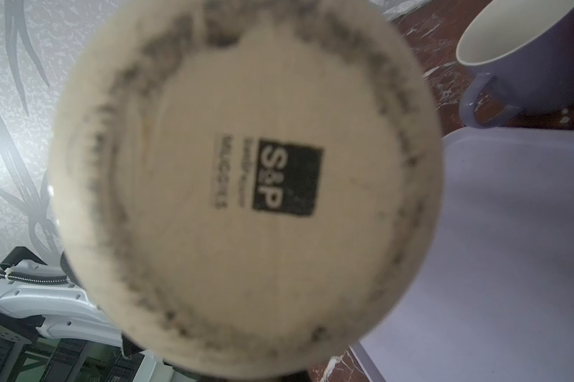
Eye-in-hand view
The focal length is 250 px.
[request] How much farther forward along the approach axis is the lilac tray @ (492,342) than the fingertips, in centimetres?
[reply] The lilac tray @ (492,342) is 6.4 centimetres ahead.
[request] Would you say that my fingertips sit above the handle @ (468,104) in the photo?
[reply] No.
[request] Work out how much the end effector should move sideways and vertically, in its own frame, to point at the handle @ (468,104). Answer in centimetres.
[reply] Shift 20.9 centimetres right and 5.9 centimetres up.
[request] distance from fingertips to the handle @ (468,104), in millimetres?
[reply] Distance is 284 millimetres.
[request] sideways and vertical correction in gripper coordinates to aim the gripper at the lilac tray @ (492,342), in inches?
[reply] It's 7.6 inches right and 3.7 inches down.
